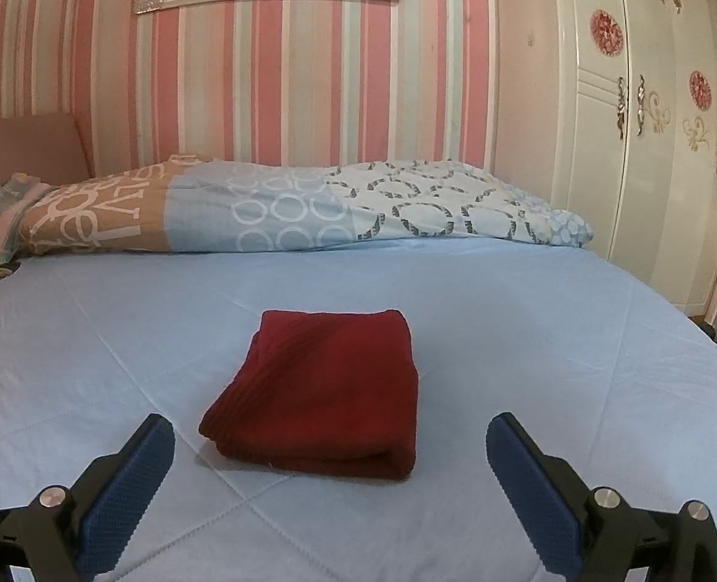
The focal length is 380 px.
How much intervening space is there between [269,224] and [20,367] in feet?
2.156

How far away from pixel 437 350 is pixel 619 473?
31.8 cm

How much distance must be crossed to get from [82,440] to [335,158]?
1.712 m

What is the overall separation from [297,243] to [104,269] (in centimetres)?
50.4

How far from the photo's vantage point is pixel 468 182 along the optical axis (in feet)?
4.046

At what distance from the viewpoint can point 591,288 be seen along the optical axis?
31.81 inches

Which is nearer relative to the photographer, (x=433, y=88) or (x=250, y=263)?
(x=250, y=263)

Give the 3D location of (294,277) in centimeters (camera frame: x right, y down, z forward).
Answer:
(-13.3, -2.9, 79.9)

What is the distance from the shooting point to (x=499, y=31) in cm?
157.4

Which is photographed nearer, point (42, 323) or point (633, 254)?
point (42, 323)

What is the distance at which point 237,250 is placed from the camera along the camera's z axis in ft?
3.059

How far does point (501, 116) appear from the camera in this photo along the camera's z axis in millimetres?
1721

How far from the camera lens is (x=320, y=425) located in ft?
1.147

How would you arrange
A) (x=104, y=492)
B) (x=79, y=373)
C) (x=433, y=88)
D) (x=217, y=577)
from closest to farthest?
(x=104, y=492) → (x=217, y=577) → (x=79, y=373) → (x=433, y=88)

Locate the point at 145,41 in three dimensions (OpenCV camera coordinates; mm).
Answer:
(-1034, -1288, 1416)

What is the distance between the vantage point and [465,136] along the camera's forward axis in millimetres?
1823

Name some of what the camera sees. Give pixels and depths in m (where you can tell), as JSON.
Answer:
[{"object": "red garment", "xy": [326, 398], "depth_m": 0.376}, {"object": "patterned quilt", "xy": [263, 211], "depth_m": 0.935}, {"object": "white wardrobe", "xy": [637, 99]}, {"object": "light blue bedspread", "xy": [512, 348], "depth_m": 0.569}]

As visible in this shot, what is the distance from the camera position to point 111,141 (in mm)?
1609
